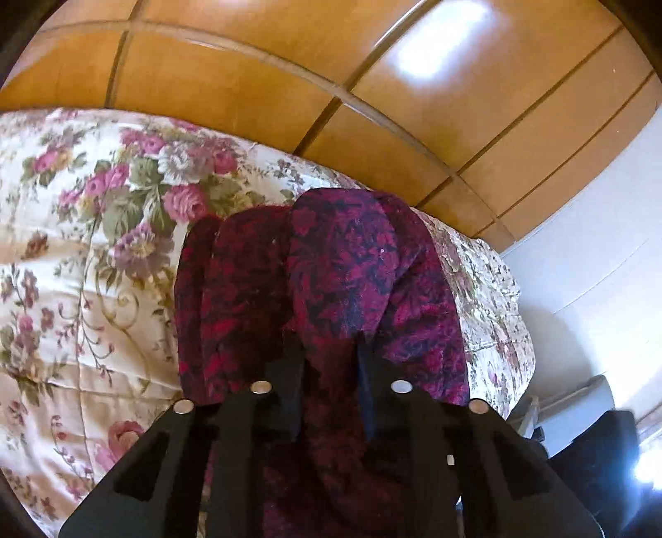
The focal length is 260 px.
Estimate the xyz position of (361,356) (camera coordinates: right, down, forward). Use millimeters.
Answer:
(12, 32, 98)

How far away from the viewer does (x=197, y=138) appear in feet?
0.946

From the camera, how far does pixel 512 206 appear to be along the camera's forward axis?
0.775 metres

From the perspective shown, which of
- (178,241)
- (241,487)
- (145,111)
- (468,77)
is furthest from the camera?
(468,77)

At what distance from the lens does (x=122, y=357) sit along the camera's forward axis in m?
0.134

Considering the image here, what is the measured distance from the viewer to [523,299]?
102.0 centimetres

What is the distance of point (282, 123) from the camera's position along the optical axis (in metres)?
0.392

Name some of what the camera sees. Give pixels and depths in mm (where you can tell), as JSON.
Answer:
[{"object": "garment", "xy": [331, 265], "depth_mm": 125}, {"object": "bed", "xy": [83, 248]}]

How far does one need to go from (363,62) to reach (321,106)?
112 millimetres

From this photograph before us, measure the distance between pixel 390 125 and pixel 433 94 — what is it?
0.114 meters

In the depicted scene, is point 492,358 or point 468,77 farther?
point 492,358

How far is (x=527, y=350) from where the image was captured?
74.1 cm

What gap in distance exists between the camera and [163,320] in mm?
171

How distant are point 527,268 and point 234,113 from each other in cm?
136.7

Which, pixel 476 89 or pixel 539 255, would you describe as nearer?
pixel 476 89

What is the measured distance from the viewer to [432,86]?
0.360m

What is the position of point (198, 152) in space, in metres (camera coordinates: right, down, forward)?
(-0.170, -0.157, 0.267)

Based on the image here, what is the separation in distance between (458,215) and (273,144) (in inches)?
24.94
